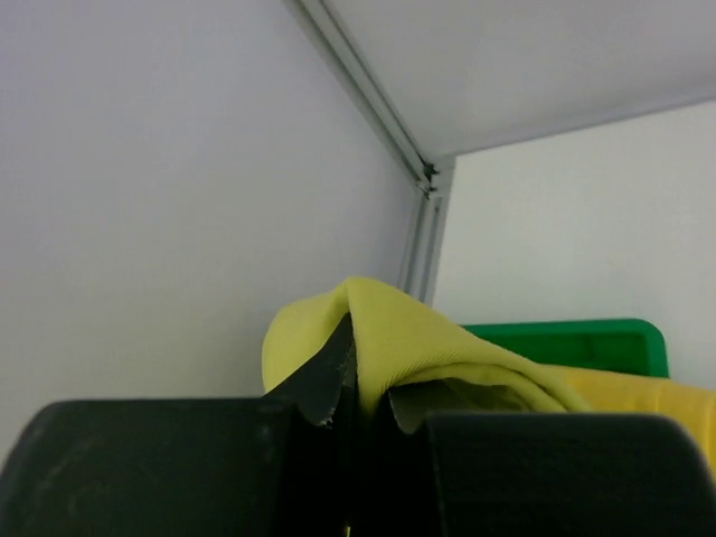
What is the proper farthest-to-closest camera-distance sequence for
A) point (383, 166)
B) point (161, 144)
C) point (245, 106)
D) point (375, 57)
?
point (383, 166) → point (375, 57) → point (245, 106) → point (161, 144)

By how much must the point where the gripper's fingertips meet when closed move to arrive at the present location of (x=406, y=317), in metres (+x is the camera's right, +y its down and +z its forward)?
(0.011, -0.006, -0.029)

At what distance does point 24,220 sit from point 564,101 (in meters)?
0.510

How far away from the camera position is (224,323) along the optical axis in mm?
340

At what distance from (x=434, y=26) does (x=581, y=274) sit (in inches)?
11.42

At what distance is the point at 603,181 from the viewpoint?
1.462 feet

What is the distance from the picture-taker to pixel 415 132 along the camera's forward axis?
58.0 cm

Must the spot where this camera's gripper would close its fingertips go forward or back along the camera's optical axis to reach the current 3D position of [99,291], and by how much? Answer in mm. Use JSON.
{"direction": "forward", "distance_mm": 117}

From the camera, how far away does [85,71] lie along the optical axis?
27.0cm

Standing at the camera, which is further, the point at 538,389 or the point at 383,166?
the point at 383,166

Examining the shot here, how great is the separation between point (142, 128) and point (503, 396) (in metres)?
0.297

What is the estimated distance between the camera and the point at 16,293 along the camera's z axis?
0.232m

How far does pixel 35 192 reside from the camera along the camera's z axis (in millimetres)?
243

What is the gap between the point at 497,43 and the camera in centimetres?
44.8

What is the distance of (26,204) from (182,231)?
0.096m

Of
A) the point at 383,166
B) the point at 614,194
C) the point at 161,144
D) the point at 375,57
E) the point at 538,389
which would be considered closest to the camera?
the point at 538,389

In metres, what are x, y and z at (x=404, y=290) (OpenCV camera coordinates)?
(0.050, 0.026, 0.538)

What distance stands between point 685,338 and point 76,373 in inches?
16.96

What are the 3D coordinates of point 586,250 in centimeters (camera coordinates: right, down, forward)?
(21.5, -1.9, 42.0)

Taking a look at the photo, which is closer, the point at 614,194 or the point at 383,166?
the point at 614,194

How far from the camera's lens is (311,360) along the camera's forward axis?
0.335 feet

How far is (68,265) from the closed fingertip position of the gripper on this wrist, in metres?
0.204

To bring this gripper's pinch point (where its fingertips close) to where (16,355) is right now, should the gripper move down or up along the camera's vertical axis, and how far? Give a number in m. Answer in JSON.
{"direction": "down", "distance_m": 0.027}

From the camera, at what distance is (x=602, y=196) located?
0.438 meters

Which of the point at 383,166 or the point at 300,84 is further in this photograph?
the point at 383,166

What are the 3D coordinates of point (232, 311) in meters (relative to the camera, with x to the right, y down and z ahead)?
(-0.105, 0.034, 0.347)

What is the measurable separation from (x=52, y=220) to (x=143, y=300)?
0.071m
